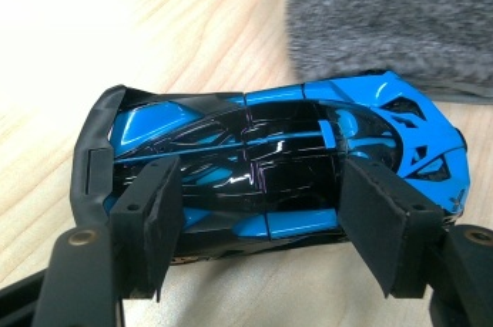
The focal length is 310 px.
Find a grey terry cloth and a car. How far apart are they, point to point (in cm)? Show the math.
Grey terry cloth: at (423, 33), depth ~ 14.7 cm
Car: at (264, 142), depth ~ 11.5 cm
Difference in the image plane ~ 9.7 cm
Depth difference = 14.7 - 11.5 = 3.2 cm
Distance = sqrt(difference in the image plane**2 + depth difference**2) = sqrt(9.7**2 + 3.2**2) = 10.2 cm
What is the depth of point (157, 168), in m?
0.086
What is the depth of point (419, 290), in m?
0.070
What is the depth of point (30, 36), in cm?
18.6
